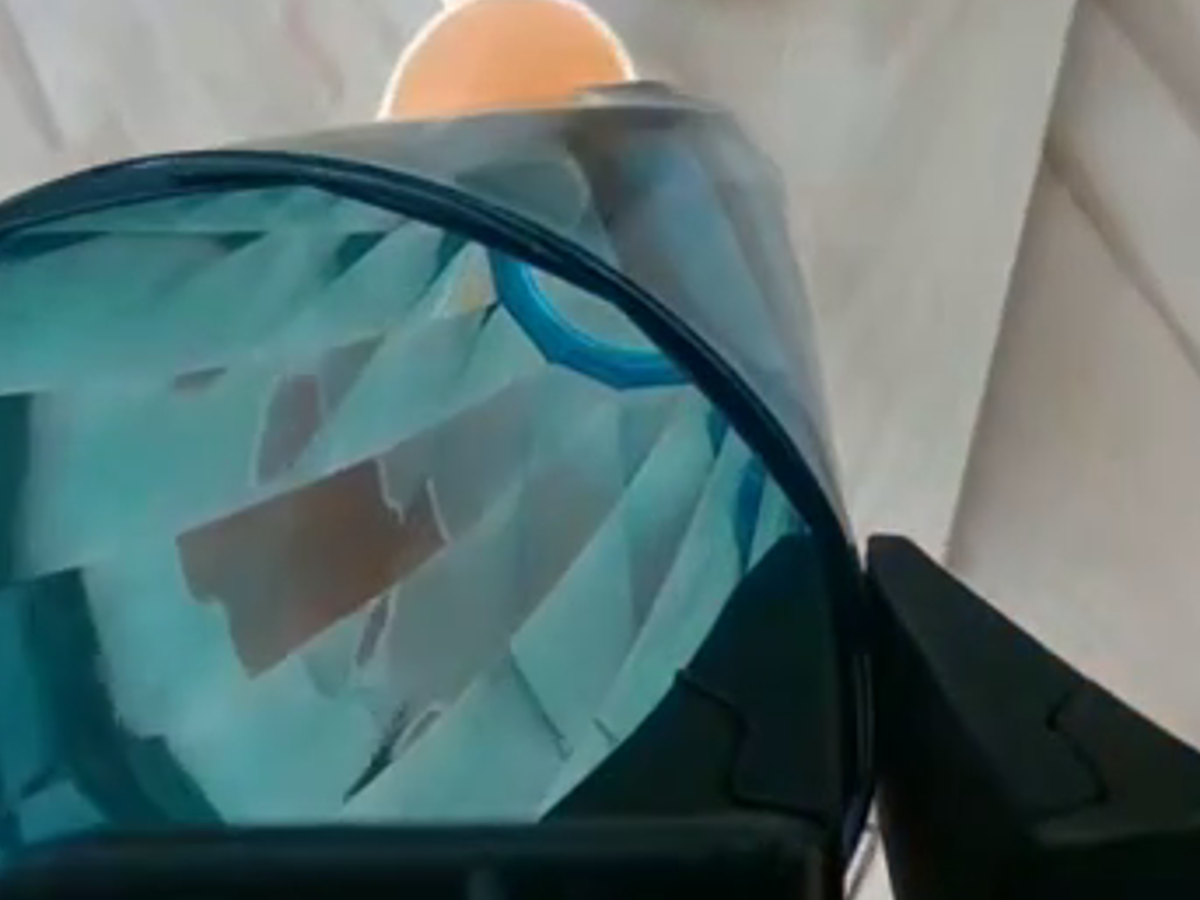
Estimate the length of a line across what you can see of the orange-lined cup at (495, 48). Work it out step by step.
True size: about 6.0 cm
Endpoints: (424, 28), (615, 83)
Size in the image = sqrt((615 - 424)^2 + (83 - 28)^2) = 199 px
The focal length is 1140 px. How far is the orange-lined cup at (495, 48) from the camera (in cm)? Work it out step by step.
Distance = focal length * true size / size in the image = 1140 * 6.0 / 199 = 34.4 cm
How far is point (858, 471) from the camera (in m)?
0.388
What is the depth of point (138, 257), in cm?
12.5
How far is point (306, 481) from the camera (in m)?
0.157
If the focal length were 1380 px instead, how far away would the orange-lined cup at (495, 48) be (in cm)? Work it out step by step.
Distance = focal length * true size / size in the image = 1380 * 6.0 / 199 = 41.6 cm
